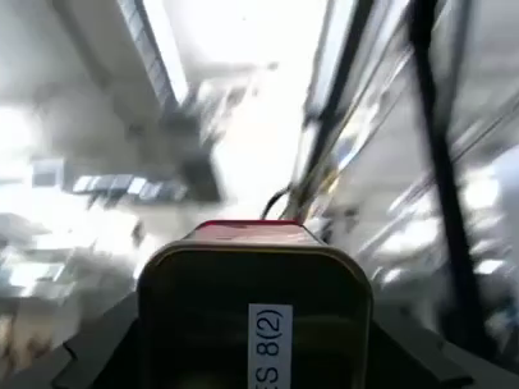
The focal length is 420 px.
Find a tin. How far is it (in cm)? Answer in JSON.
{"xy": [253, 348], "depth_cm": 8.4}
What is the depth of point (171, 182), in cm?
435.2
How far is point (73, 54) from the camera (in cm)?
273.7
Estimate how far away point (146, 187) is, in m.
4.352
